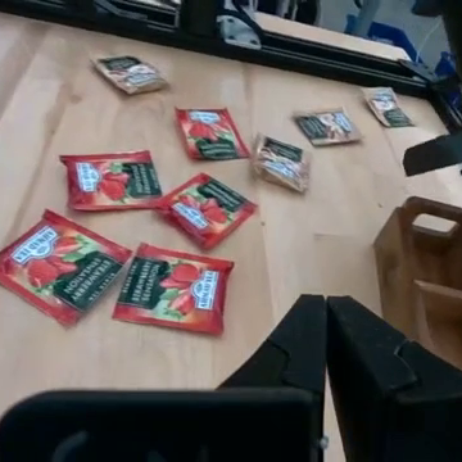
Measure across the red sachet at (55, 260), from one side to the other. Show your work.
Real span ≈ 6.5 cm
Opposite edges: (28, 302), (78, 225)
Span in pixels = √((78 − 28)² + (302 − 225)²) = 92 px
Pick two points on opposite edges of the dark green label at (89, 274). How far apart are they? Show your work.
Real span ≈ 4.0 cm
Opposite edges: (66, 301), (107, 255)
Span in pixels = √((107 − 66)² + (301 − 255)²) = 62 px
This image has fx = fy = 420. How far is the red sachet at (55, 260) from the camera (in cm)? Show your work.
Distance from the camera = focal length × real span / span in pixels = 420 × 6.5 / 92 = 29.7 cm
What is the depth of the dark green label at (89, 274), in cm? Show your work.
Distance from the camera = focal length × real span / span in pixels = 420 × 4.0 / 62 = 27.1 cm
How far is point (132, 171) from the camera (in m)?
0.362
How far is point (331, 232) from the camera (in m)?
0.390
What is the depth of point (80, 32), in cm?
50.2
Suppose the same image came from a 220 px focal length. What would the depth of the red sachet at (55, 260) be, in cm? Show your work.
Distance from the camera = focal length × real span / span in pixels = 220 × 6.5 / 92 = 15.5 cm
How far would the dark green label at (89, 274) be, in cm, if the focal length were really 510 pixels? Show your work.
Distance from the camera = focal length × real span / span in pixels = 510 × 4.0 / 62 = 32.9 cm
